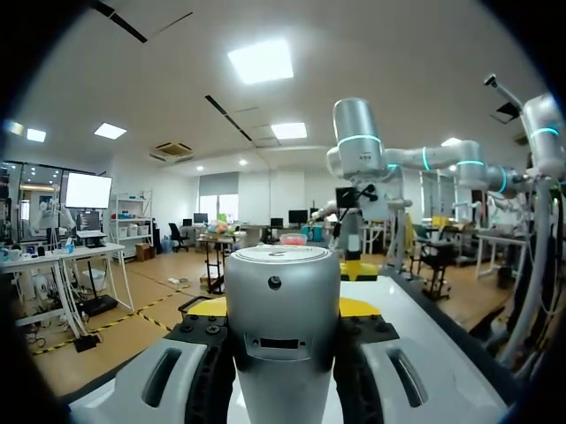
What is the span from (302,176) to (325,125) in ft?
6.63

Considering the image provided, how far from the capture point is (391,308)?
42.8 centimetres

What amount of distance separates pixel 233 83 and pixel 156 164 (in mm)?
3846

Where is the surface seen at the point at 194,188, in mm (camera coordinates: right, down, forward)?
(-3057, -986, 5552)

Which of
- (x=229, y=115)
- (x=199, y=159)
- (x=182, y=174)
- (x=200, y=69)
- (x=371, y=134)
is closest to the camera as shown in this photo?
(x=371, y=134)

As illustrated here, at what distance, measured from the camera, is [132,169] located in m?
3.41

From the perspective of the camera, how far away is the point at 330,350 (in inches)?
2.73

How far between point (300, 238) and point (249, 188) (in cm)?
374.7

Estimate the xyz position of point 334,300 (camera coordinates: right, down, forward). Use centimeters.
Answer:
(2.0, 3.6, 7.4)

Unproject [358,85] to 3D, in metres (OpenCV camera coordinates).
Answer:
(0.891, -1.674, 1.782)

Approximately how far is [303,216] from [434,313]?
448.2cm

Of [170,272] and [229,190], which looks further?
[229,190]

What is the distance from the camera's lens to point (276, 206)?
5.04 meters

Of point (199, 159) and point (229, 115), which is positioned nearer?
point (229, 115)

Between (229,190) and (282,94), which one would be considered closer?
(282,94)

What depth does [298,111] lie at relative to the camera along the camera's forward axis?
2.57m

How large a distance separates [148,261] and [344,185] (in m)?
5.23

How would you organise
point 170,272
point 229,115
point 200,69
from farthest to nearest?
point 170,272 > point 229,115 > point 200,69

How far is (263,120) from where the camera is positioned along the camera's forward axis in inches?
111.26

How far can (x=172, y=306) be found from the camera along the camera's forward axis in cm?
168.9

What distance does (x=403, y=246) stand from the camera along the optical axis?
2086mm

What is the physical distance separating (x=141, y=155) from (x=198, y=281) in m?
3.49

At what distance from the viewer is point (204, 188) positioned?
5.28 m
